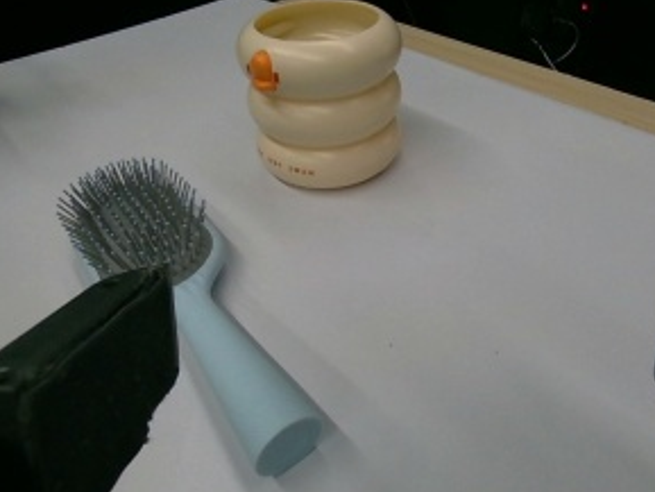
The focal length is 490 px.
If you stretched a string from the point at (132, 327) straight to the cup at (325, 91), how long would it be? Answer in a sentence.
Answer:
I get 23.5 cm.
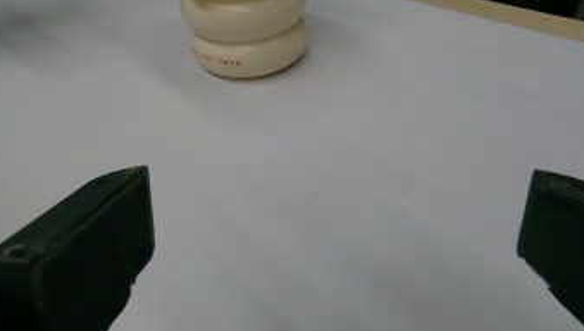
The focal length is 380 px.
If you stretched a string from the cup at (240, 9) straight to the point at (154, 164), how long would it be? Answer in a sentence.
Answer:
I get 12.5 cm.
